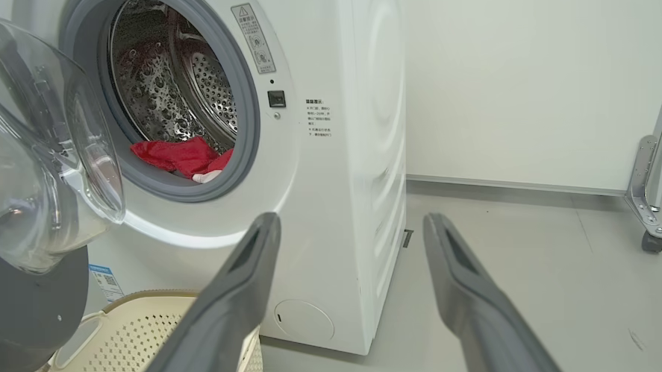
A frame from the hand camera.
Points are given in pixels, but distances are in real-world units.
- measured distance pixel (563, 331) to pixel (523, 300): 96 mm
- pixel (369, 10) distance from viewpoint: 488 mm
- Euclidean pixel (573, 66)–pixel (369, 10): 635 mm
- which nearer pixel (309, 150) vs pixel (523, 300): pixel (309, 150)
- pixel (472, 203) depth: 1132 mm
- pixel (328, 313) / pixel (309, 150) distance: 286 mm
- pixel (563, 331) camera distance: 663 mm
